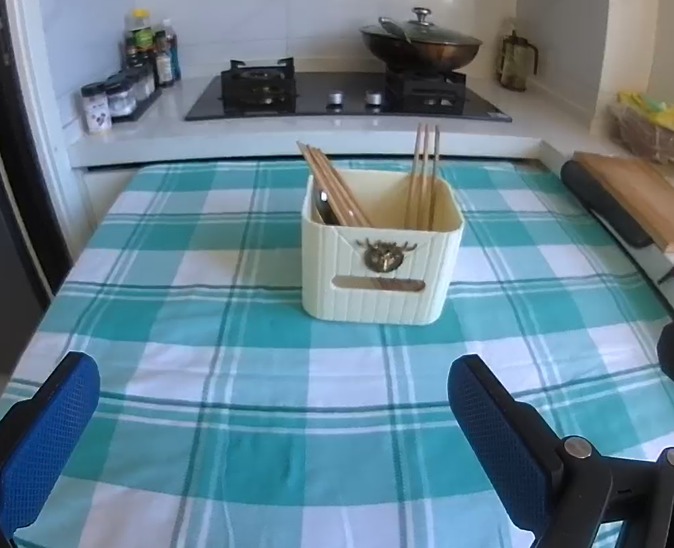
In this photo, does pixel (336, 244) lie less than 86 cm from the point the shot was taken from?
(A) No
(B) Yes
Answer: (B) Yes
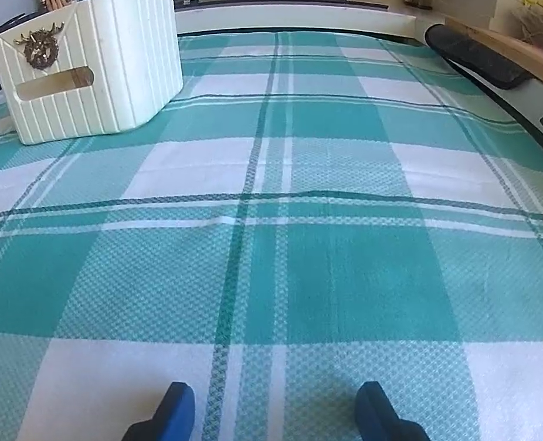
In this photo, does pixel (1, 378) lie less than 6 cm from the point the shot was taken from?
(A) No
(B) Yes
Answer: (A) No
